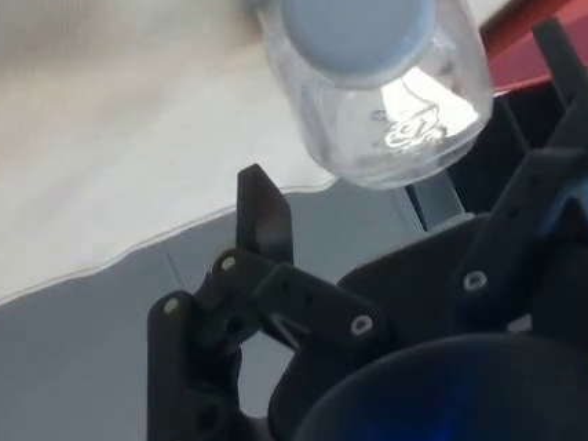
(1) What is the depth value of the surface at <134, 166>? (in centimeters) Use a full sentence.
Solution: Relative to the camera, the surface at <134, 166> sits at a depth of 38.8 centimeters.
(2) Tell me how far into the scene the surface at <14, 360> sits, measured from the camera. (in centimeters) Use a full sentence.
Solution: Relative to the camera, the surface at <14, 360> sits at a depth of 114.7 centimeters.
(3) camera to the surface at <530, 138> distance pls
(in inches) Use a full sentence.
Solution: From where the picture was taken, the surface at <530, 138> is about 86.9 inches away.
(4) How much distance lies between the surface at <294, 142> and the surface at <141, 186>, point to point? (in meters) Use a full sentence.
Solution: A straight line from the surface at <294, 142> to the surface at <141, 186> would be 0.112 meters long.
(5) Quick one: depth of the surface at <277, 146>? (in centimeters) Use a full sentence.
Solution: Relative to the camera, the surface at <277, 146> sits at a depth of 50.6 centimeters.
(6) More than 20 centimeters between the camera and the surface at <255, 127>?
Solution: yes
